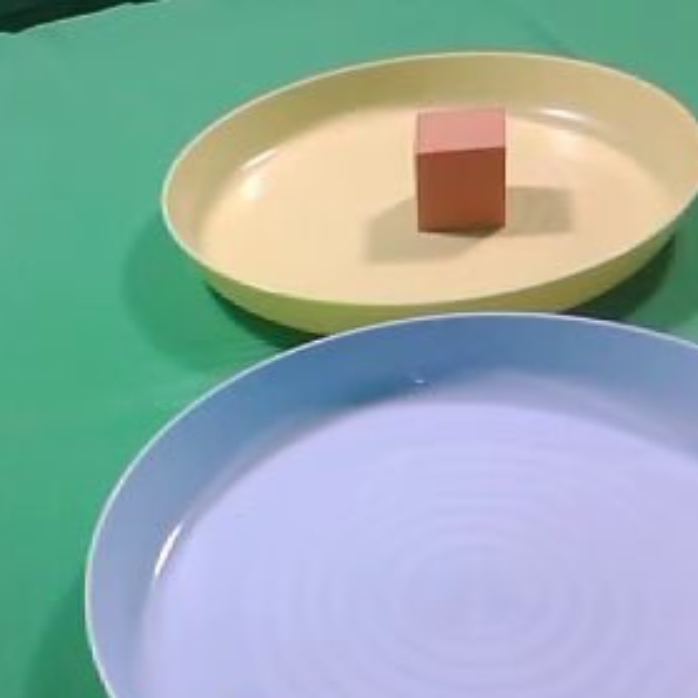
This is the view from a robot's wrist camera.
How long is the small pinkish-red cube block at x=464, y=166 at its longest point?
Approx. 4.7 cm
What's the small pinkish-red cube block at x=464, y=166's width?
Approx. 3.1 cm
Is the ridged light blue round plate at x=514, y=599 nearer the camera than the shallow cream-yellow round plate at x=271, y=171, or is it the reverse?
The ridged light blue round plate
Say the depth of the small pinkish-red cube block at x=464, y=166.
Approx. 45.0 cm
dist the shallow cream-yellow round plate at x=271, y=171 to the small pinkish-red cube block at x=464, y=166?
Approx. 9.4 cm
